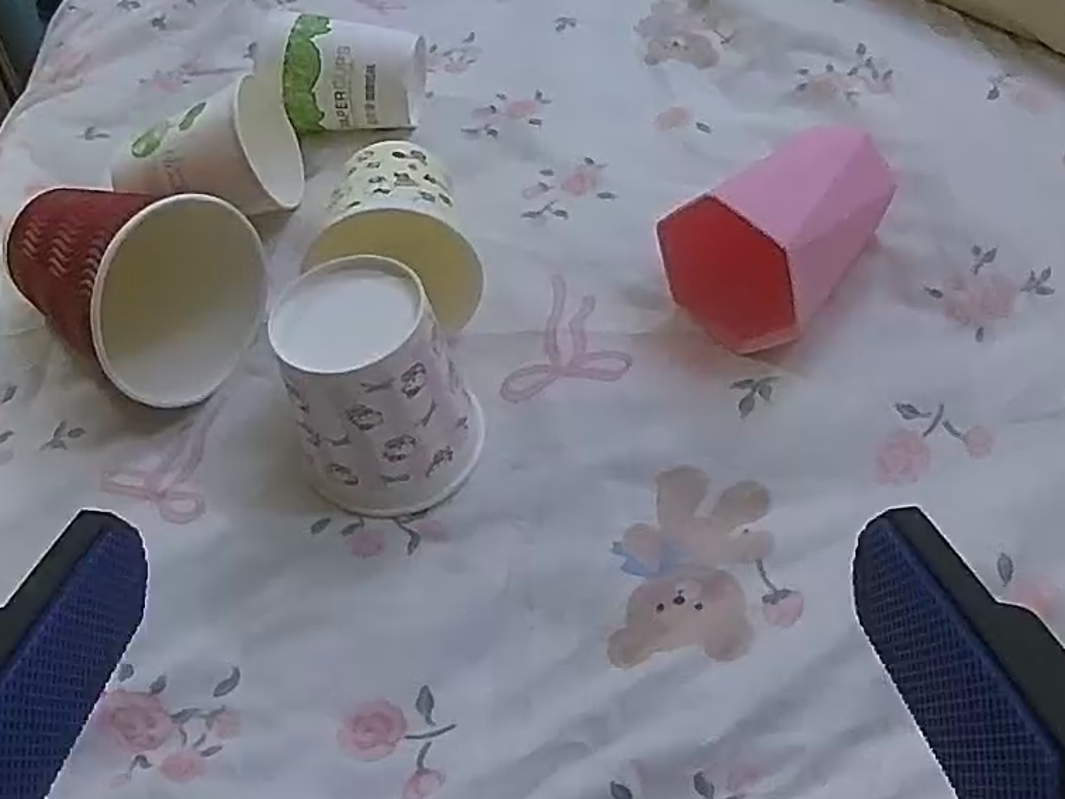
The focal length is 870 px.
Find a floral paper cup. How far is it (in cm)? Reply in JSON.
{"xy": [396, 196], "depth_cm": 32.5}
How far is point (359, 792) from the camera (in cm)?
21.8
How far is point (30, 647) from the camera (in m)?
0.079
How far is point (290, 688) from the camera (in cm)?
25.0
